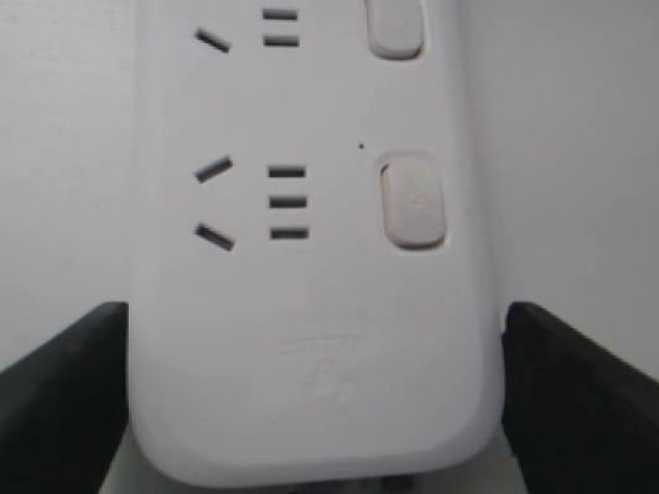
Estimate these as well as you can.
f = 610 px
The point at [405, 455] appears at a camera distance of 112 millimetres.
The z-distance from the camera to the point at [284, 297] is 115 millimetres.
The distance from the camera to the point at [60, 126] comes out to 143 millimetres.
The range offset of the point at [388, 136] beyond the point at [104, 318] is 20 millimetres.
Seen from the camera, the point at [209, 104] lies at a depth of 123 millimetres.
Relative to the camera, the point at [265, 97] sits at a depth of 125 millimetres.
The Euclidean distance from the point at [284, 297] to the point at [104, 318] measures 32 millimetres.
